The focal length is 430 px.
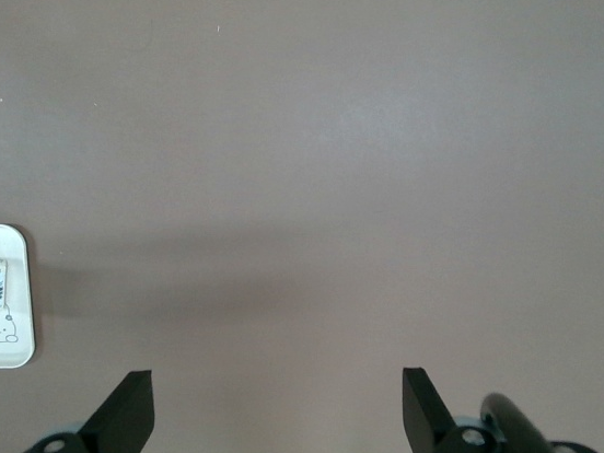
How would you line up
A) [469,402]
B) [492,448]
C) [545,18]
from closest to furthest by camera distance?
[492,448] → [545,18] → [469,402]

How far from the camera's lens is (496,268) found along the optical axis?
61.6 cm

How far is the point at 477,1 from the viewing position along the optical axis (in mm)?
564

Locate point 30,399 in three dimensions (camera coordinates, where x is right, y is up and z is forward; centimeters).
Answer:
(-42.6, -27.2, 66.4)

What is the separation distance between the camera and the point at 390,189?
23.75 inches

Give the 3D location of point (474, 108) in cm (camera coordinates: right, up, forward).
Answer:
(24.1, 16.4, 58.4)

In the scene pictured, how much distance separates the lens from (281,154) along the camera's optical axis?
601 millimetres

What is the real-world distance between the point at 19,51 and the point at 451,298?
2.335ft

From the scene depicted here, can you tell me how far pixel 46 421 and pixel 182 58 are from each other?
59.7 centimetres

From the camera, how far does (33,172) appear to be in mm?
613

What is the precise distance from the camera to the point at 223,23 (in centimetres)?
57.7

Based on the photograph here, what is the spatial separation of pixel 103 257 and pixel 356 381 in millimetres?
422

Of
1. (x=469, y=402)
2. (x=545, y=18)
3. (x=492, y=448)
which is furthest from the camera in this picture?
(x=469, y=402)

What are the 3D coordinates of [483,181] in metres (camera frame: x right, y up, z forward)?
(0.258, 0.065, 0.598)

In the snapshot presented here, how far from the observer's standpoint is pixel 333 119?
0.592m

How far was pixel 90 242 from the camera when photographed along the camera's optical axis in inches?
24.63

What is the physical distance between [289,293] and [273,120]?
0.251 m

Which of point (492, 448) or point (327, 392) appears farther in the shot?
point (327, 392)

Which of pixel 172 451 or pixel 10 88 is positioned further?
pixel 172 451

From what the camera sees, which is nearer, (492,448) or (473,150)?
(492,448)

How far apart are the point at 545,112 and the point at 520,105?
0.121 feet

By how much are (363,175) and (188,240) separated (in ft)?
0.887

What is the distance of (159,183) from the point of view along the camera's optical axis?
0.611m
